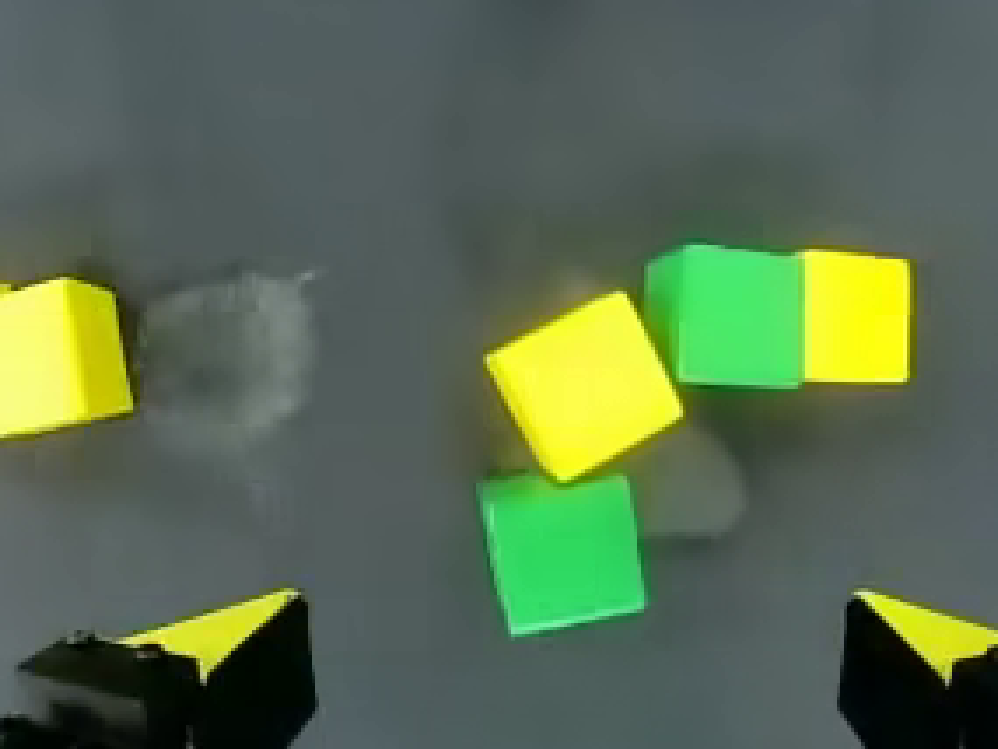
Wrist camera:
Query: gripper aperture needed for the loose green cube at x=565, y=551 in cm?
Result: ~3.0 centimetres.
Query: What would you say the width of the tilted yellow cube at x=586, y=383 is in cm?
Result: ~3.2 centimetres.
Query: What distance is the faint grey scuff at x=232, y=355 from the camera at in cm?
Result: ~15.9 centimetres.
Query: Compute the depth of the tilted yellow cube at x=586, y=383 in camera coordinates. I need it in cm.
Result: ~14.7 centimetres.
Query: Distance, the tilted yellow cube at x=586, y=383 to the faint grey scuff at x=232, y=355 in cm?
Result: ~8.5 centimetres.
